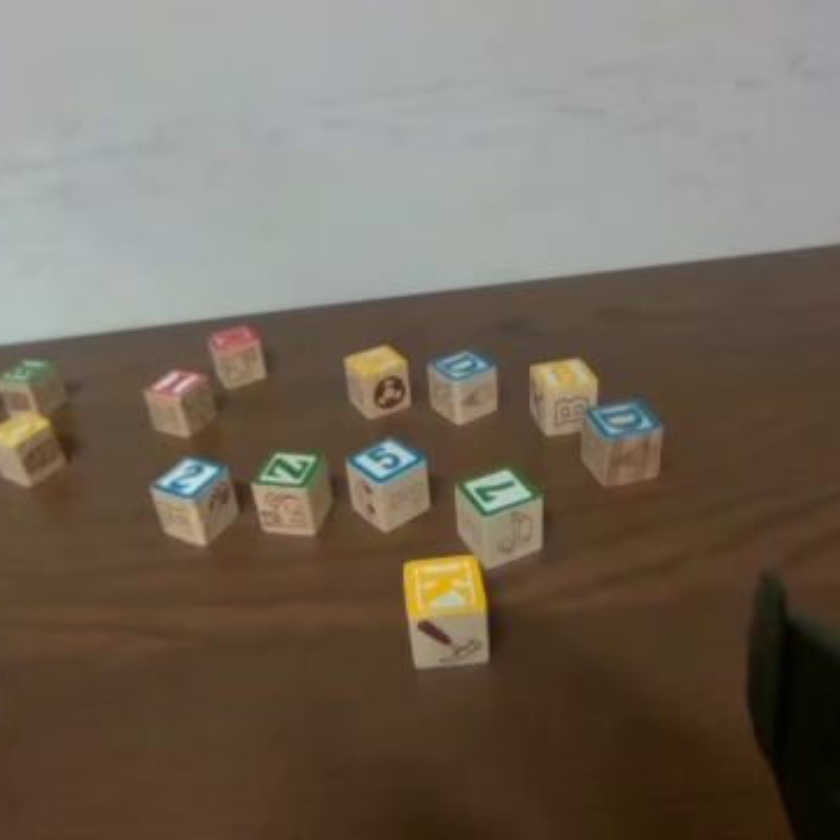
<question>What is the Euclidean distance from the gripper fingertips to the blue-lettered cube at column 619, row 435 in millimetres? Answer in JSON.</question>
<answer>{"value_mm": 302}</answer>
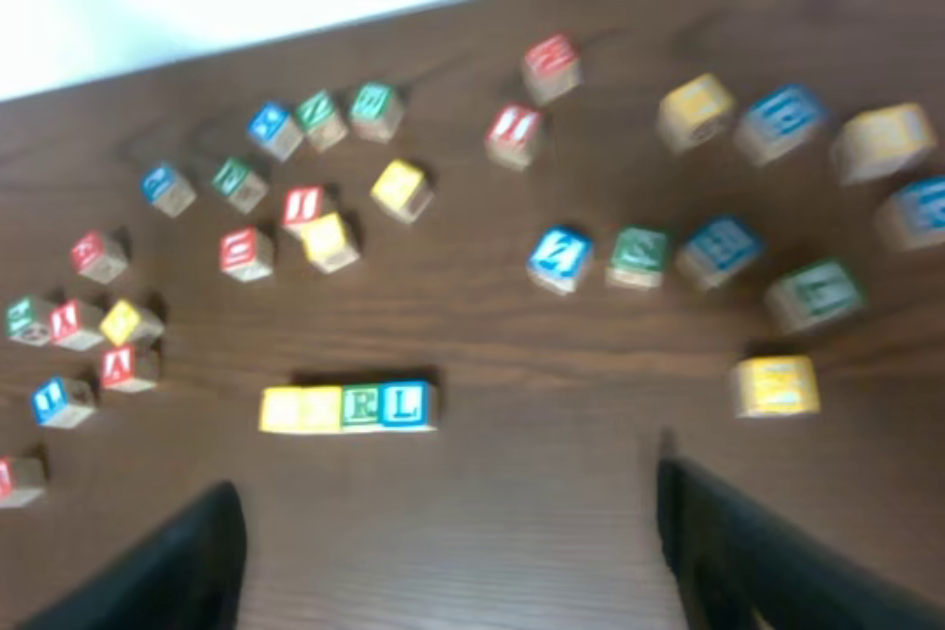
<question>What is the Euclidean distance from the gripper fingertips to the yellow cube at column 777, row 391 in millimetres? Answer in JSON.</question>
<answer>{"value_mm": 295}</answer>
